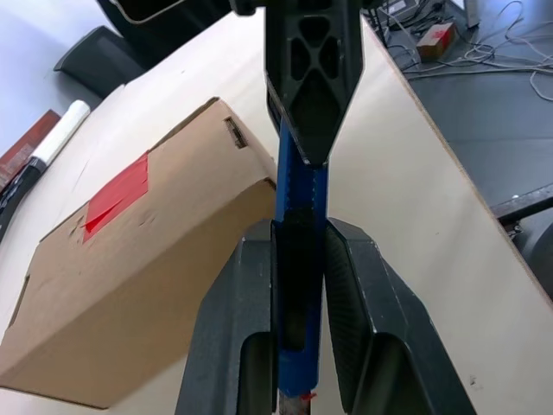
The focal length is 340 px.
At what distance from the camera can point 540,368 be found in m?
0.106

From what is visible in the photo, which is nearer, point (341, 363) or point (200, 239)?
point (341, 363)

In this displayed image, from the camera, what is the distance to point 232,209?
13.3cm

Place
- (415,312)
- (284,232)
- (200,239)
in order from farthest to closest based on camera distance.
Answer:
(200,239), (284,232), (415,312)

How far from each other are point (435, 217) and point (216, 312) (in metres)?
0.136

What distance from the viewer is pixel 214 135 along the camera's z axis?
0.612 feet

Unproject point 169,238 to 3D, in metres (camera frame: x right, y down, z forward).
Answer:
(-0.044, 0.012, 0.141)

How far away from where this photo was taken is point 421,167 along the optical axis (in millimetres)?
191

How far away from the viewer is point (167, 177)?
0.185 metres

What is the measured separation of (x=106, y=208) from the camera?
0.678ft

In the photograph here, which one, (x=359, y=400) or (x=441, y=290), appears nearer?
(x=359, y=400)

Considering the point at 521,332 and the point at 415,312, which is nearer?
the point at 415,312

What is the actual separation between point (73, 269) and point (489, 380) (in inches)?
7.52

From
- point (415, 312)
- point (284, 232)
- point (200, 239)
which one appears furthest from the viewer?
point (200, 239)

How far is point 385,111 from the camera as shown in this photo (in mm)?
243

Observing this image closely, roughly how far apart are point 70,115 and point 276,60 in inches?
38.79

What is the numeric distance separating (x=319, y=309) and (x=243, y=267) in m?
0.033

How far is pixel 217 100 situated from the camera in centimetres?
22.3

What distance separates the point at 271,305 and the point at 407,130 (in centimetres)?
19.0

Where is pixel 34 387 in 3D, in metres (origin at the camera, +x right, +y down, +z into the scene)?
(-0.117, 0.087, 0.162)

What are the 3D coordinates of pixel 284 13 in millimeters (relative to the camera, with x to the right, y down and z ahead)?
(2, -53, 91)

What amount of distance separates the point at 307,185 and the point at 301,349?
4.5cm

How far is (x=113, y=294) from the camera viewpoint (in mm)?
143
